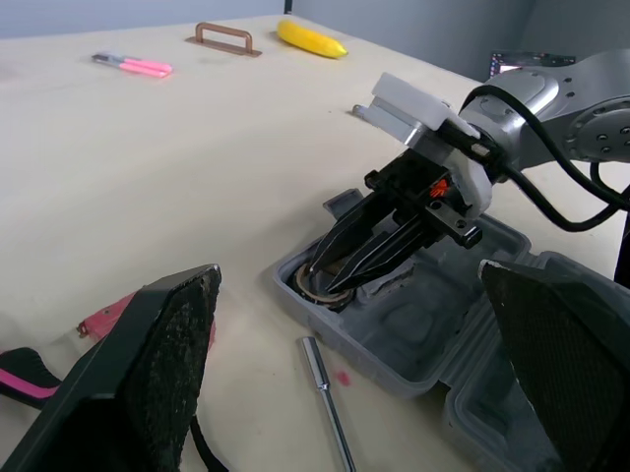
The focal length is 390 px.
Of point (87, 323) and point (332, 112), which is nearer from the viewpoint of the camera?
point (87, 323)

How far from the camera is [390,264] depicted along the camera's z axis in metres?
0.24

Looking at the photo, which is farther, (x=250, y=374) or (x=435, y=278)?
(x=435, y=278)

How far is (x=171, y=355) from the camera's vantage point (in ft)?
0.23

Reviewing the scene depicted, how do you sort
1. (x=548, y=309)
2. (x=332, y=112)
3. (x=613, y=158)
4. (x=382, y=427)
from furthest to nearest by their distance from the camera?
(x=332, y=112), (x=613, y=158), (x=382, y=427), (x=548, y=309)

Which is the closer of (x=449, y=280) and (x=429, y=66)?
(x=449, y=280)

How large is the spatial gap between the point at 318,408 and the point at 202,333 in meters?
0.13

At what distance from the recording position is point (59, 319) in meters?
0.22

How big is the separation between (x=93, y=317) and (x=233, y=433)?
99mm

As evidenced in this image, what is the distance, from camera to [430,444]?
193 millimetres

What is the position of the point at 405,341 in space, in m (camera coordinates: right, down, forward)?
(0.052, 0.064, 0.231)

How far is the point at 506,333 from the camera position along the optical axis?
0.299 ft

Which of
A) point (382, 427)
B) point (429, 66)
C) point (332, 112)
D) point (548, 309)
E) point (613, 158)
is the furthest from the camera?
point (429, 66)

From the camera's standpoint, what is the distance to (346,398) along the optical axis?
205 mm

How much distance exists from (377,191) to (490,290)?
0.16 metres

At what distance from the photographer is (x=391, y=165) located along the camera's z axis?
244 millimetres

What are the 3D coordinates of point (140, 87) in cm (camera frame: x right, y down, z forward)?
(-22.3, -18.6, 48.2)

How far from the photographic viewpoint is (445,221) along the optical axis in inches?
8.60

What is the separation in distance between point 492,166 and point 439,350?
11.1 centimetres

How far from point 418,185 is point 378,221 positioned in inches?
1.91

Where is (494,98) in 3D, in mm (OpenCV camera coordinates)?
(114, -88, 249)

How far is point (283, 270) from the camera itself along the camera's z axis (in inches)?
9.91

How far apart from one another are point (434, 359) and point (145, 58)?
0.57 metres
